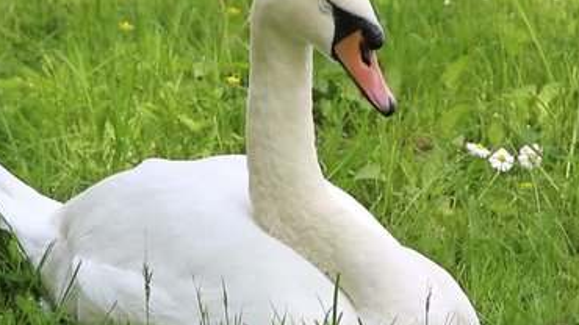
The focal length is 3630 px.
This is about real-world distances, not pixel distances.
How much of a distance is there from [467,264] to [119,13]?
10.4 ft

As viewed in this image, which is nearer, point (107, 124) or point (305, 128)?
point (305, 128)

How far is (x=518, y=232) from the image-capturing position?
9.73m

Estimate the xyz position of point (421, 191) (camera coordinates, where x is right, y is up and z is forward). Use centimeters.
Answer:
(37, -8, 1020)

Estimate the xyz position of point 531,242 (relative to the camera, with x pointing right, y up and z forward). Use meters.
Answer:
(0.63, -0.21, 9.50)

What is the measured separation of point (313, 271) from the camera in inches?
330

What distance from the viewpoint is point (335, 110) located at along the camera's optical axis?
11093mm

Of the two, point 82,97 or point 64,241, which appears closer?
point 64,241

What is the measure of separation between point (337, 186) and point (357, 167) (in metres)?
0.38

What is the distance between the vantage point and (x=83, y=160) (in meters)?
10.6

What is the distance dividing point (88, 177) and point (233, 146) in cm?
55

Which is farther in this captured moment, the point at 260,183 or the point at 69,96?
the point at 69,96

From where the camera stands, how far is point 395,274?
8.31 metres

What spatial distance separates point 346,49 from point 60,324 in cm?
114

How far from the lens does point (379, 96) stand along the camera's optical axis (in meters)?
8.18

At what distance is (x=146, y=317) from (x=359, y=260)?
0.51m

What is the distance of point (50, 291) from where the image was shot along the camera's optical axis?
9.25 m

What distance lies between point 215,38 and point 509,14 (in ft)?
3.22

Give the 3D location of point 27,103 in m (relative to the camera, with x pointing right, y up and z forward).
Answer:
(-0.81, 0.18, 11.15)

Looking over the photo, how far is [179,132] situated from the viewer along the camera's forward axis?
35.8 feet

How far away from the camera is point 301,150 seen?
8620mm
